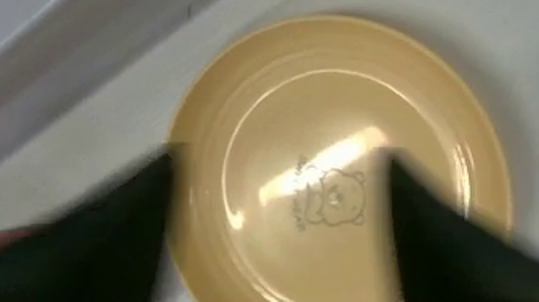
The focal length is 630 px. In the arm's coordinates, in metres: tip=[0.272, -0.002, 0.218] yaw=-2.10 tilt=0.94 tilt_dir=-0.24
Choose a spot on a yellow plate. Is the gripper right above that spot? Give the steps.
Yellow plate: pixel (280, 230)
Spot straight below the gripper: (433, 119)
Error right in the image ~ -0.090 m
Error up in the image ~ -0.068 m
Image right, in the arm's axes = (cos(yaw), sin(yaw)) = (cos(-2.10), sin(-2.10)) = (-0.505, -0.863)
Image up, in the arm's axes = (-sin(yaw), cos(yaw)) = (0.863, -0.505)
Move = error right * image right + error up * image up = -0.090 * (-0.505, -0.863) + (-0.068) * (0.863, -0.505) = (-0.013, 0.112) m
Target = tip + move = (0.272, -0.002) + (-0.013, 0.112) = (0.259, 0.110) m
Length of the move = sqrt((-0.013)**2 + 0.112**2) = 0.113 m
Lined up (within 0.02 m)? 0.113 >= 0.02, so no
